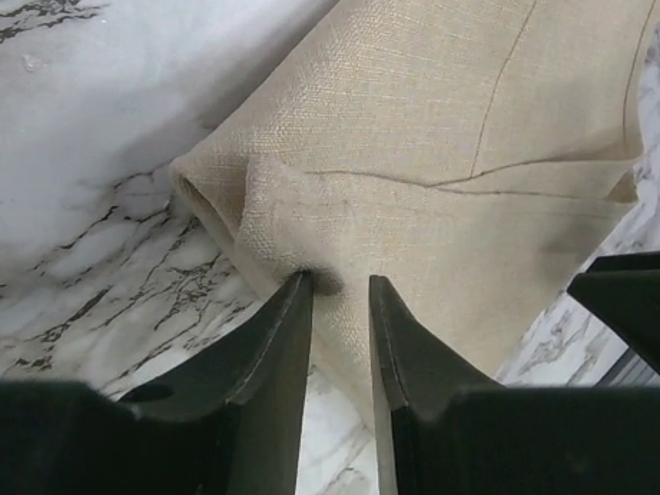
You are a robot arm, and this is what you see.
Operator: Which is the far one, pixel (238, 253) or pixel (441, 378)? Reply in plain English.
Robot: Comparing pixel (441, 378) and pixel (238, 253), the more distant object is pixel (238, 253).
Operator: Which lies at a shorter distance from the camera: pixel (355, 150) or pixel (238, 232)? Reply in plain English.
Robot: In the depth comparison of pixel (355, 150) and pixel (238, 232), the closer one is pixel (238, 232).
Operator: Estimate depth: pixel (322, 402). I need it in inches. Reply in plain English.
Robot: Pixel (322, 402) appears at a camera distance of 9.6 in.
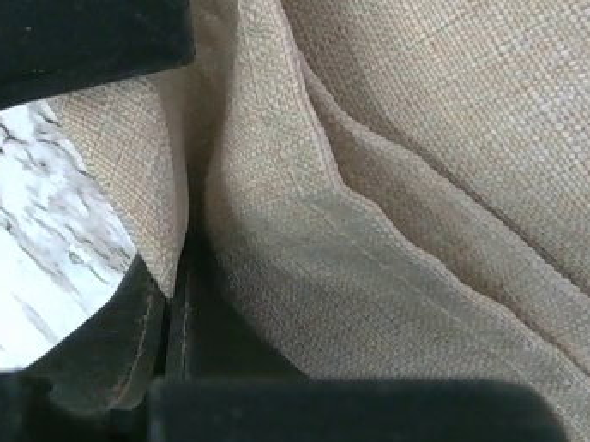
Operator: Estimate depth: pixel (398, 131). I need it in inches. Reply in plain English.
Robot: Pixel (398, 131) appears at a camera distance of 4.3 in.
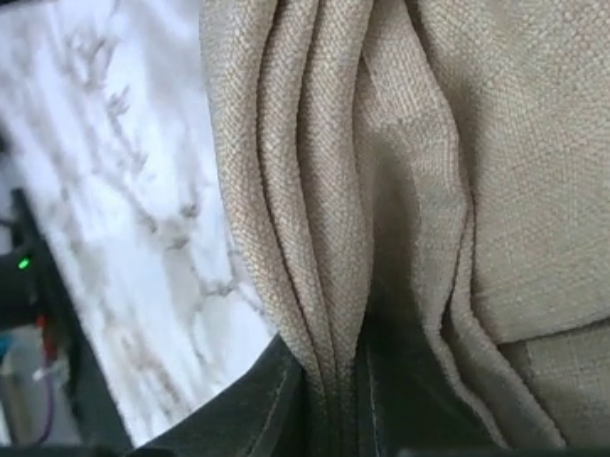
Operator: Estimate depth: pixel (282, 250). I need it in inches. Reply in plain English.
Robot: Pixel (282, 250) appears at a camera distance of 4.3 in.
